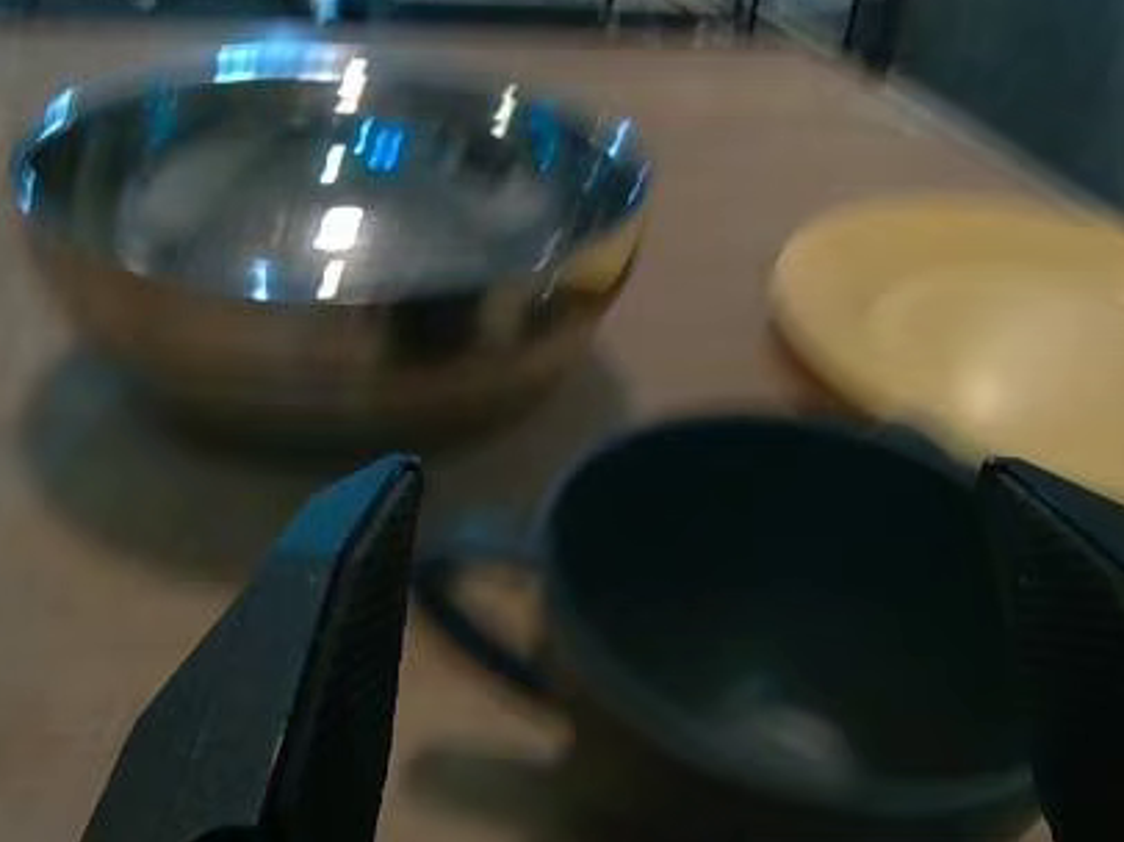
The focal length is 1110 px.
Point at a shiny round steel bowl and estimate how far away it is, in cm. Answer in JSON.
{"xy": [328, 242], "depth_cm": 32.1}
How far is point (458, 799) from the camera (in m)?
0.20
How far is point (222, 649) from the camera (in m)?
0.07
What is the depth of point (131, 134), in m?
0.31
